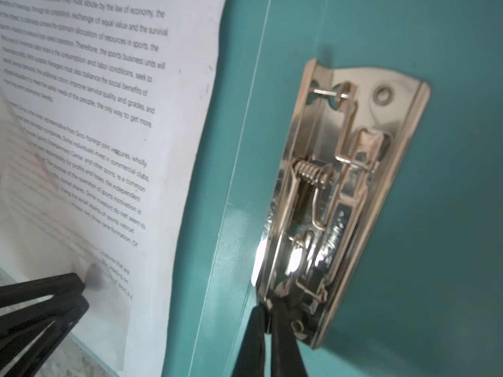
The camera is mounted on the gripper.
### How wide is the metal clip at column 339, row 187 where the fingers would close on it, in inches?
I'd put it at 1.4 in.

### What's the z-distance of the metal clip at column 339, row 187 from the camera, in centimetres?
It's 7.3 cm away.

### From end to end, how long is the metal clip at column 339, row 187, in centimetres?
I'd guess 8.7 cm.

